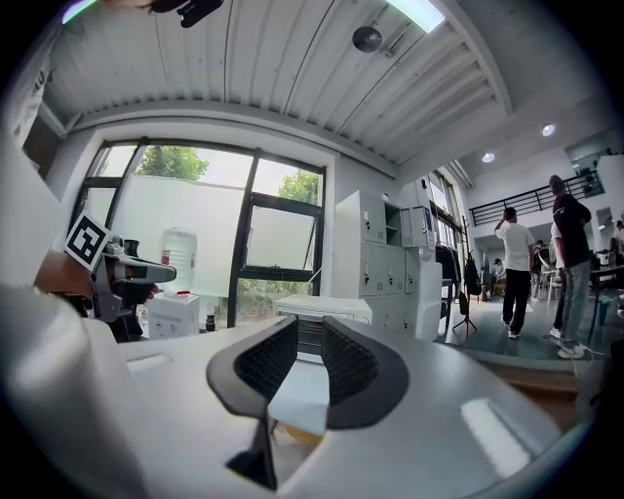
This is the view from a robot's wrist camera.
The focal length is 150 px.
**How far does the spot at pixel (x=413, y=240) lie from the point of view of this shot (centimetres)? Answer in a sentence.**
The depth of the spot at pixel (x=413, y=240) is 124.2 cm.

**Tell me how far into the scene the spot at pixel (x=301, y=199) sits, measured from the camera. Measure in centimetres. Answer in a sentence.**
Measured from the camera, the spot at pixel (x=301, y=199) is 182.3 cm away.

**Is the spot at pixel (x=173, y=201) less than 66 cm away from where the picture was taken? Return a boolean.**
false

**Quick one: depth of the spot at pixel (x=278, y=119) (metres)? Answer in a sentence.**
The spot at pixel (x=278, y=119) appears at a camera distance of 1.337 m.

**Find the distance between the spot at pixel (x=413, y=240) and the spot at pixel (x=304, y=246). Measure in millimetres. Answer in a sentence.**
The actual distance between the spot at pixel (x=413, y=240) and the spot at pixel (x=304, y=246) is close to 1220 mm.

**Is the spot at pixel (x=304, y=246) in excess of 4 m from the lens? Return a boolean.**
false

